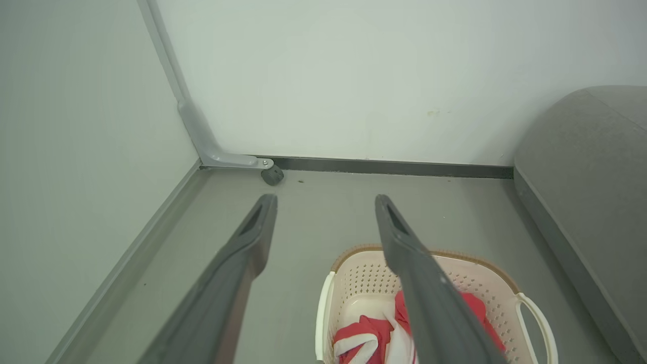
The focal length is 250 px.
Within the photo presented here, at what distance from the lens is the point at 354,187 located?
725 millimetres

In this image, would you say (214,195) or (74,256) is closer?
(74,256)

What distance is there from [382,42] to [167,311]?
2.308 ft

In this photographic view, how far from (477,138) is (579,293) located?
41.2cm

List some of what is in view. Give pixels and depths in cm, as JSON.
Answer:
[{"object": "basket", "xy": [361, 275], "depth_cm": 45.3}, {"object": "clothing", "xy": [361, 328], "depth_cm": 38.4}]

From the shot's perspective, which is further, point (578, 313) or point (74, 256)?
point (578, 313)

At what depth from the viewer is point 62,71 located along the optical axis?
338mm

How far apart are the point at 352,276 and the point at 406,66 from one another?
0.467m

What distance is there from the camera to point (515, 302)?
1.180 feet

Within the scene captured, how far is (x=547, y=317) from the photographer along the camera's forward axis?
46.2cm

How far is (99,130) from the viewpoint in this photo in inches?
16.01

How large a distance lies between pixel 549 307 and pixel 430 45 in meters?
0.594

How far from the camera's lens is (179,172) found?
623mm

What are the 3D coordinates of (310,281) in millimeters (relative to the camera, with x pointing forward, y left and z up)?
(518, 31, -190)

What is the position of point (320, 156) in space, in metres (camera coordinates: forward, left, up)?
(0.741, 0.013, 0.106)

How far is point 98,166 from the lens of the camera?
409mm

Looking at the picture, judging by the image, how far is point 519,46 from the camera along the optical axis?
0.498 m

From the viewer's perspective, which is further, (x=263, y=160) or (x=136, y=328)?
(x=263, y=160)
